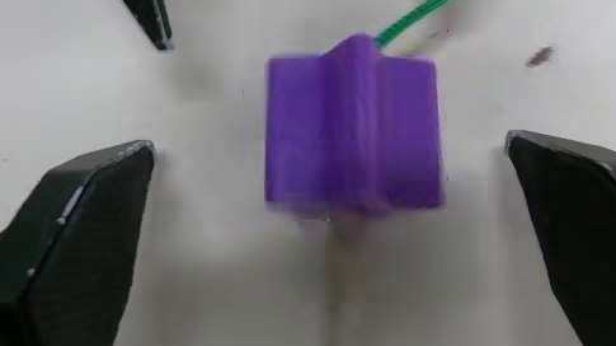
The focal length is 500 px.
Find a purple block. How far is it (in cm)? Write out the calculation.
Location: (353, 116)
Endpoints: (354, 36), (354, 209)
Apparent size = 209 - 36 = 173 px
Actual size ≈ 3.0 cm
Depth = focal length * actual size / apparent size = 500 * 3.0 / 173 = 8.7 cm
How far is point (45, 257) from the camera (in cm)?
6.0
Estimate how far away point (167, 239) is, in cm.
10.1
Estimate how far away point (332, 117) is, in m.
0.087
